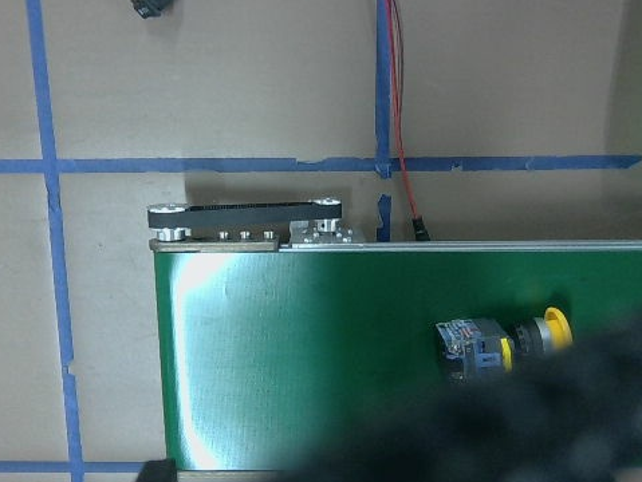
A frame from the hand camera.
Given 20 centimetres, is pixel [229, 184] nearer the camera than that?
no
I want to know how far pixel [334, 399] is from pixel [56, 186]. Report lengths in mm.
249 millimetres
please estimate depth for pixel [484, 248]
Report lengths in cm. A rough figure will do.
39 centimetres
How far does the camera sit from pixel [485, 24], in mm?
429 millimetres
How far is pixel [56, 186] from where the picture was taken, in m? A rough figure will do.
0.45 metres
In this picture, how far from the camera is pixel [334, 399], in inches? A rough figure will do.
16 inches
